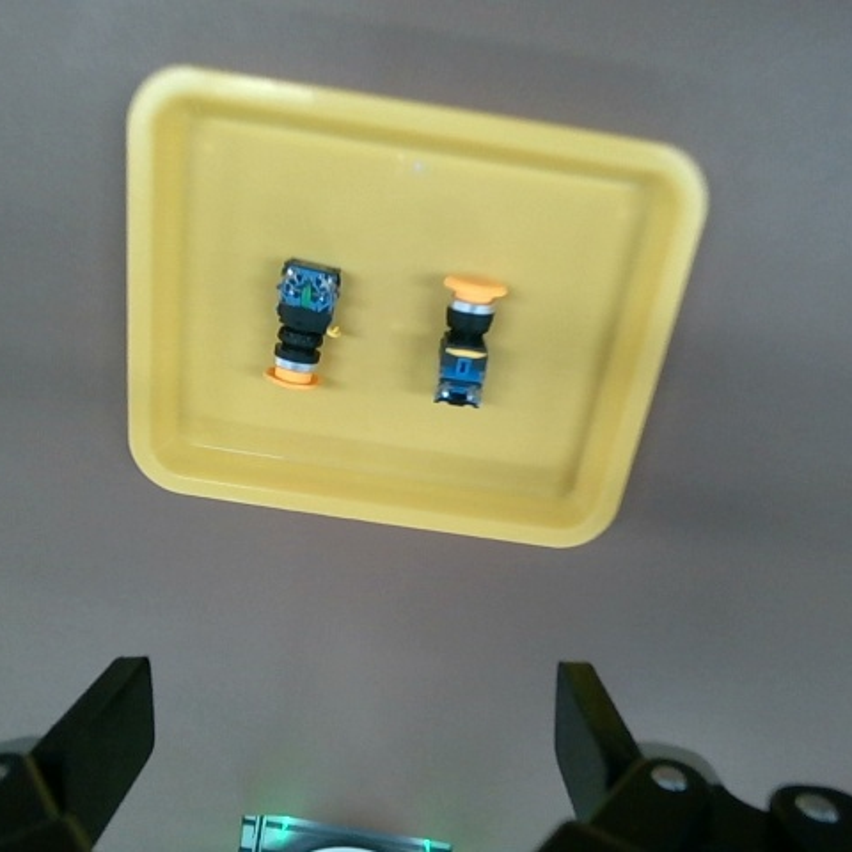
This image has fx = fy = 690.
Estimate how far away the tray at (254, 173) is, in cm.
42.7
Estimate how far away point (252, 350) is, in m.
0.461
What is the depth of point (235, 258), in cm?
43.8
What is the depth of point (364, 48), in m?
0.391
